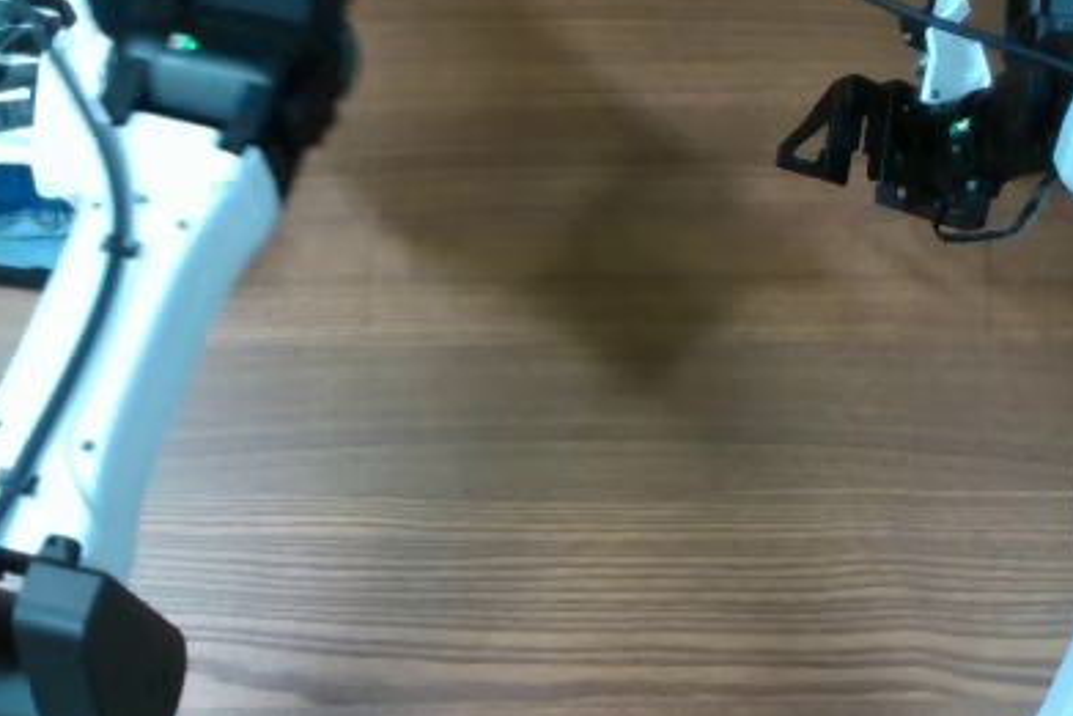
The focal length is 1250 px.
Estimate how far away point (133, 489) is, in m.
0.454
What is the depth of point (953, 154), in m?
0.778
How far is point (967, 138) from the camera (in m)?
0.766
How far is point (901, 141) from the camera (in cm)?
79.6
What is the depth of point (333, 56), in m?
0.534
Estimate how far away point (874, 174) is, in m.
0.796
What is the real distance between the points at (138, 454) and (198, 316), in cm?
6.0
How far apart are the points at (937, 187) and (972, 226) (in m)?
0.070
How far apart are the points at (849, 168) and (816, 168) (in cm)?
2.2
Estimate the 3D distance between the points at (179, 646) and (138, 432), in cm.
9.3
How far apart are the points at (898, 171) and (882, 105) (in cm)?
4.4
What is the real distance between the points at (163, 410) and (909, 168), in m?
0.521
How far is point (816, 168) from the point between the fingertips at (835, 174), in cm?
8.7
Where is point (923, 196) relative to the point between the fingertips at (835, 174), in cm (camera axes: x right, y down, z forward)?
4.1, 2.9, -7.5
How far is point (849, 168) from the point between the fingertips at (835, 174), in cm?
9.3
